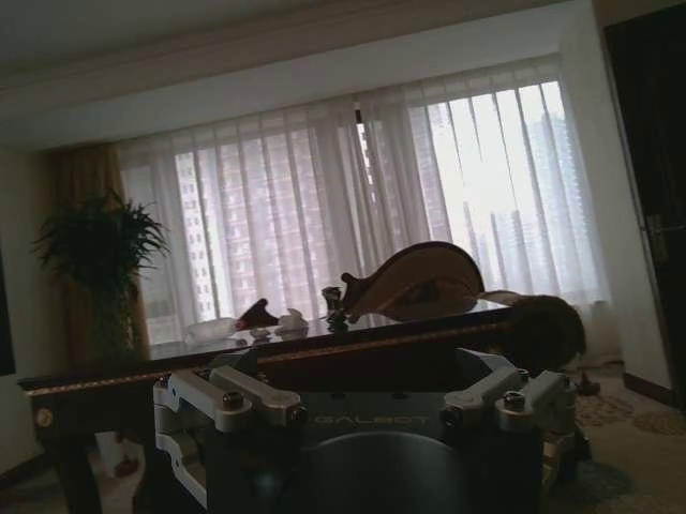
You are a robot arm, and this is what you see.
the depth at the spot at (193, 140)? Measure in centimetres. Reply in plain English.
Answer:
From the viewpoint of this photo, the spot at (193, 140) is 333.9 centimetres away.
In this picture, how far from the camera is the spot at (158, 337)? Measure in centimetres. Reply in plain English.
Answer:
Along the camera's viewing axis, the spot at (158, 337) is 324.7 centimetres out.
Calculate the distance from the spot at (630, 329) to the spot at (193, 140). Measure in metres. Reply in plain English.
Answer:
The real-world distance between the spot at (630, 329) and the spot at (193, 140) is approximately 3.289 metres.
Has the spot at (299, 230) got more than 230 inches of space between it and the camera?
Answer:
nope
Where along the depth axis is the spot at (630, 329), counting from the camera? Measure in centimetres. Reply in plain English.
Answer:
The camera is separated from the spot at (630, 329) by 240.3 centimetres.
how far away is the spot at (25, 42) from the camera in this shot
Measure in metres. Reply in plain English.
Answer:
From where the picture was taken, the spot at (25, 42) is about 2.246 metres away.
